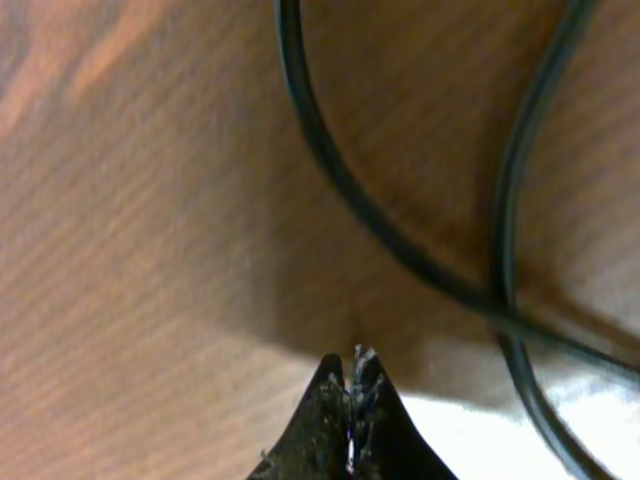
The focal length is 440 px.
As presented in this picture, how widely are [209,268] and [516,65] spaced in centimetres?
8.1

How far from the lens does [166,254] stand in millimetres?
112

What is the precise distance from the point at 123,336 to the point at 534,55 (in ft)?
0.393

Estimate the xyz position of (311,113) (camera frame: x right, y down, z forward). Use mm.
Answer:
(-2, -27, 92)

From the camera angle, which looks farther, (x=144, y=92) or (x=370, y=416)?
(x=144, y=92)

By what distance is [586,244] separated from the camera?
0.083 m

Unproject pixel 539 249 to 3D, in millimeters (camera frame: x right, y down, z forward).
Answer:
(44, 2, 85)

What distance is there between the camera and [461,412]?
3.86 inches

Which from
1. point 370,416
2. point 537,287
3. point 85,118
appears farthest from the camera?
point 85,118

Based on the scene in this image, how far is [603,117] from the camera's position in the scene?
77 millimetres

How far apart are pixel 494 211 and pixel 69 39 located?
106 millimetres

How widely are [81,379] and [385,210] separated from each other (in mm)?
104

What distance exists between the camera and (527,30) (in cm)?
7.7

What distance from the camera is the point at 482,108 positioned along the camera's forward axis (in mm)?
83

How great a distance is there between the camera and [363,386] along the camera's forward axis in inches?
3.01

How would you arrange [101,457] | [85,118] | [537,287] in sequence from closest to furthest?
[537,287] → [85,118] → [101,457]

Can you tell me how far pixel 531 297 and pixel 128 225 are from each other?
0.097 m

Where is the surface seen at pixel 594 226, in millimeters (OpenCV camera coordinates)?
(53, -3, 82)

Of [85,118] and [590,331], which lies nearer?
[590,331]

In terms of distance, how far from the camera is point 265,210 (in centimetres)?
10.1

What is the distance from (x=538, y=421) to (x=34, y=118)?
0.142m

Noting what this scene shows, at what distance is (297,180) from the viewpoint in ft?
0.318
